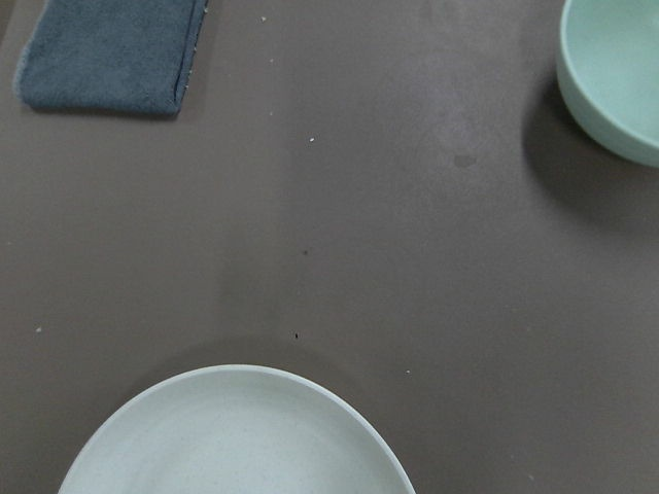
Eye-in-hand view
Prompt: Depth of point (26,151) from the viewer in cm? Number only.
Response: 34

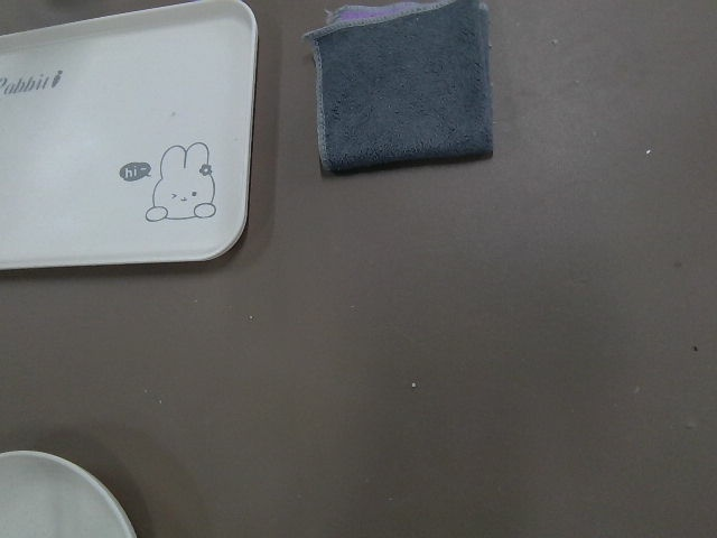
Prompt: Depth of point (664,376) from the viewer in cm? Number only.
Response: 30

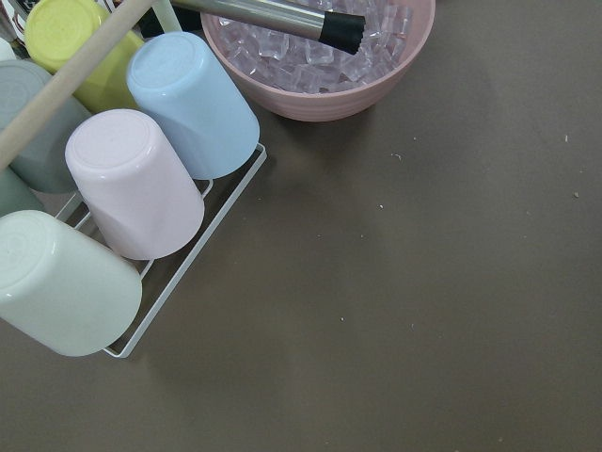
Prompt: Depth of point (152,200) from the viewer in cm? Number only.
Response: 27

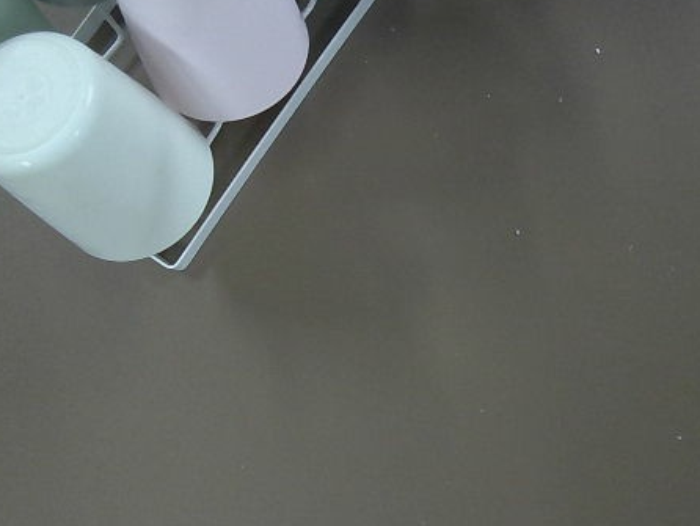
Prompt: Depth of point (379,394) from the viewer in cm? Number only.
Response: 39

